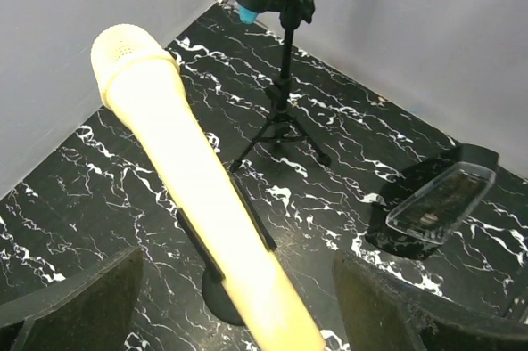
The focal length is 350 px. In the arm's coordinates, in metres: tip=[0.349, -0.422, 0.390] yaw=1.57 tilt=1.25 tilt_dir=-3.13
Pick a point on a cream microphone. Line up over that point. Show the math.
Cream microphone: at (139, 83)
Going straight down, the gripper lands at: (238, 271)
Offset right in the picture ≈ -0.054 m
Offset up in the picture ≈ 0.096 m
Picture right, in the arm's axes = (cos(yaw), sin(yaw)) = (cos(1.57), sin(1.57)) = (0.001, 1.000)
Picture up, in the arm's axes = (-sin(yaw), cos(yaw)) = (-1.000, 0.001)
Move = offset right * picture right + offset up * picture up = -0.054 * (0.001, 1.000) + 0.096 * (-1.000, 0.001) = (-0.096, -0.054) m
New position = tip + move = (0.349, -0.422) + (-0.096, -0.054) = (0.253, -0.476) m
Length of the move = sqrt((-0.096)^2 + (-0.054)^2) = 0.110 m
Lined up already (within 0.02 m)? 0.110 >= 0.02, so no
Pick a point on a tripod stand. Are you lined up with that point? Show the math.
Tripod stand: at (280, 87)
Going straight down, the gripper lands at: (238, 271)
Offset right in the picture ≈ 0.046 m
Offset up in the picture ≈ 0.272 m
Picture right, in the arm's axes = (cos(yaw), sin(yaw)) = (cos(1.57), sin(1.57)) = (0.001, 1.000)
Picture up, in the arm's axes = (-sin(yaw), cos(yaw)) = (-1.000, 0.001)
Move = offset right * picture right + offset up * picture up = 0.046 * (0.001, 1.000) + 0.272 * (-1.000, 0.001) = (-0.272, 0.046) m
New position = tip + move = (0.349, -0.422) + (-0.272, 0.046) = (0.077, -0.376) m
Length of the move = sqrt((-0.272)^2 + 0.046^2) = 0.276 m
Lined up (within 0.02 m)? 0.276 >= 0.02, so no
